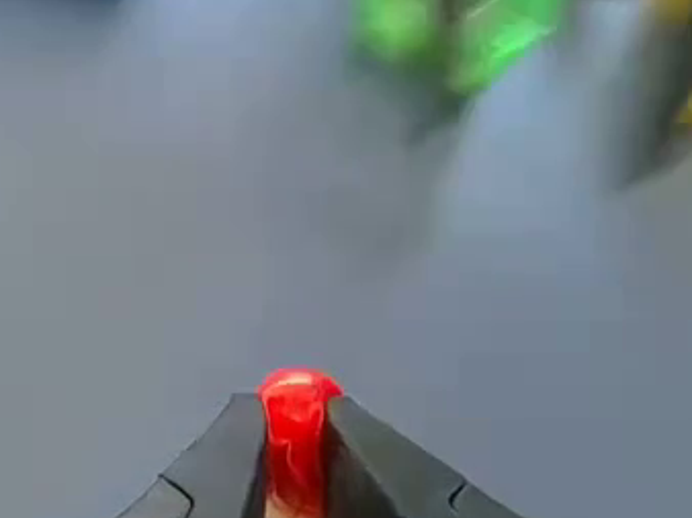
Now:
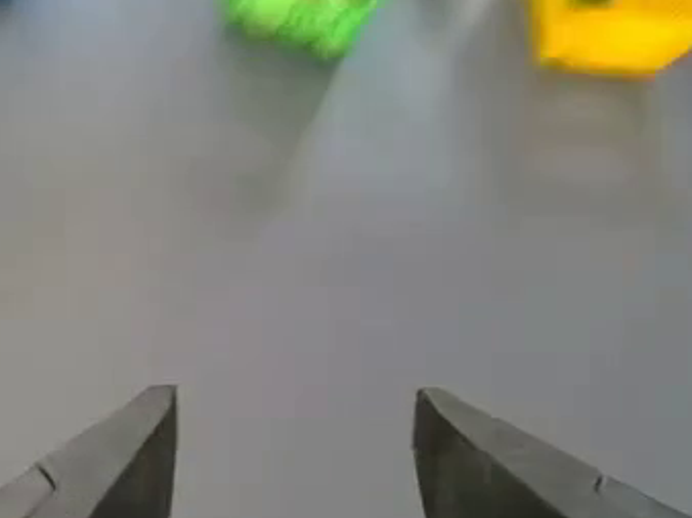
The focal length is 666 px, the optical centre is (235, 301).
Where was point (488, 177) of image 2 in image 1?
[636, 235]
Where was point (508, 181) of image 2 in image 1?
[658, 241]
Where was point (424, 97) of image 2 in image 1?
[564, 142]
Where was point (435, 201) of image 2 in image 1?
[583, 258]
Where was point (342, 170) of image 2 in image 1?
[484, 216]
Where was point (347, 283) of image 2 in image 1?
[496, 345]
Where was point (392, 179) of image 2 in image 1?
[536, 230]
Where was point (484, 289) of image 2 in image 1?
[641, 362]
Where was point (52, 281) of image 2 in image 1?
[173, 319]
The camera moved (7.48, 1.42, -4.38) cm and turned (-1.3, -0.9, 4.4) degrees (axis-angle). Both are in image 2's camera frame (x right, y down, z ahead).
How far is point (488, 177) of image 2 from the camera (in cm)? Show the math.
Match in image 1: (636, 235)
Lens distortion: small
Without the rotation = (636, 235) rotated by (1.3, 0.9, -4.4) degrees = (645, 188)
Shift in x = 645 - 488 = 157 px
Pixels from centre = 645 - 235 = 410 px
Depth = (focal length * move right - pixels from centre * move ahead) / shift = (666 * 7.48 - 410 * (-4.38)) / 157 = (4981.68 - (-1795.8)) / 157 = 6777.48 / 157 = 43.2 cm
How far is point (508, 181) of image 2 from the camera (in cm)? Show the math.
Match in image 1: (658, 241)
Lens distortion: small
Without the rotation = (658, 241) rotated by (1.3, 0.9, -4.4) degrees = (668, 192)
Shift in x = 668 - 508 = 160 px
Pixels from centre = 668 - 235 = 433 px
Depth = (focal length * move right - pixels from centre * move ahead) / shift = (666 * 7.48 - 433 * (-4.38)) / 160 = (4981.68 - (-1896.54)) / 160 = 6878.22 / 160 = 43.0 cm
